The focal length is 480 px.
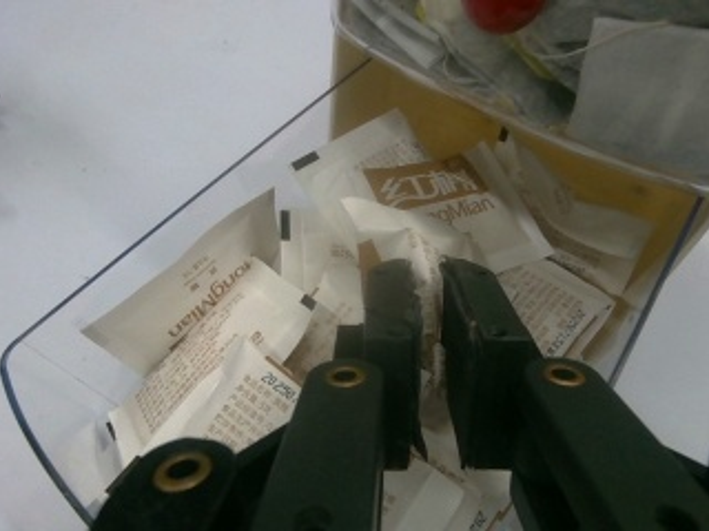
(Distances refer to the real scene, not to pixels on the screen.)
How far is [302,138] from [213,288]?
61 mm

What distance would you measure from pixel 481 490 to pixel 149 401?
103 millimetres

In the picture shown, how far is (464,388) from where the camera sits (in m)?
0.079

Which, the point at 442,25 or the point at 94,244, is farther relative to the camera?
the point at 94,244

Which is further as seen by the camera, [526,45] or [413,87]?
[413,87]

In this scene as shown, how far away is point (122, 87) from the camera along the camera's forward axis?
0.311 metres

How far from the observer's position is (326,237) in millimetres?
157

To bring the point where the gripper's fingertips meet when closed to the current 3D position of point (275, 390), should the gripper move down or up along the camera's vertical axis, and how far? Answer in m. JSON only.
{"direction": "down", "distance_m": 0.023}

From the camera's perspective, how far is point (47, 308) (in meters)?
0.199

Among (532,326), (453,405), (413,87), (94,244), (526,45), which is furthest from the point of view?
(94,244)

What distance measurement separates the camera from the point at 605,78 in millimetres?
99

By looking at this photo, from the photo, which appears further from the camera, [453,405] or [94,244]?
[94,244]

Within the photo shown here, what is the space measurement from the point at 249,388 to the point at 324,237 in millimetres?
59

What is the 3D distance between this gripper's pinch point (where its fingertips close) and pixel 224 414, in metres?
0.054

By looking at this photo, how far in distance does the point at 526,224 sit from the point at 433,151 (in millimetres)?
42

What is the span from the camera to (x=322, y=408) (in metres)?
0.063

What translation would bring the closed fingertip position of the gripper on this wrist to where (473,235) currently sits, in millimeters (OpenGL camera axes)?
(24, 16, -44)

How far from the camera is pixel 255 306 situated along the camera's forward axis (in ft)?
0.484

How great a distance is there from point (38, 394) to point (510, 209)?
0.584 feet

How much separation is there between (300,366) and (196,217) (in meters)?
0.128

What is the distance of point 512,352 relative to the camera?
0.073m

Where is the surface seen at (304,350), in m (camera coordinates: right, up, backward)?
(-0.014, -0.025, -0.140)

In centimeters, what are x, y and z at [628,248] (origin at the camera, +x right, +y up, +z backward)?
(8.9, 0.5, -15.2)

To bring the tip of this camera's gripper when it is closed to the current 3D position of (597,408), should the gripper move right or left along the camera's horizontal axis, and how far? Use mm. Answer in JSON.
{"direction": "right", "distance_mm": 16}

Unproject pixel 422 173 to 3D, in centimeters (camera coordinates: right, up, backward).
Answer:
(2.3, 3.1, -16.2)

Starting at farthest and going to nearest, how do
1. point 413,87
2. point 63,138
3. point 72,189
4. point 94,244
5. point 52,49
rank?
1. point 52,49
2. point 63,138
3. point 72,189
4. point 94,244
5. point 413,87

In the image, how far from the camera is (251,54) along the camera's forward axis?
0.351 m
